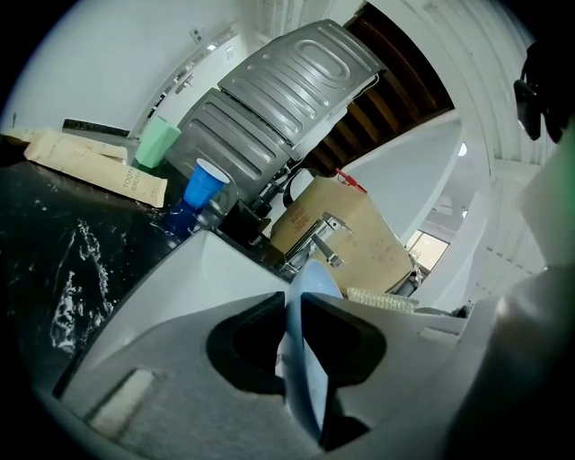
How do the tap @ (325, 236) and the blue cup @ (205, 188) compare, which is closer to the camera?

The nearer one is the blue cup.

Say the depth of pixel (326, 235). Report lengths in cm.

About 33.4 cm from the camera.

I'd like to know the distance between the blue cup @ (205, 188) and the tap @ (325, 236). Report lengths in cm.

About 28.5 cm apart.

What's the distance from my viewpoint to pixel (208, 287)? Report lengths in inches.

9.9 in from the camera.

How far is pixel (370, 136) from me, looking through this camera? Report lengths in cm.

129.9 cm, roughly.

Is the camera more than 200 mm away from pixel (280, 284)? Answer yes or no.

Yes

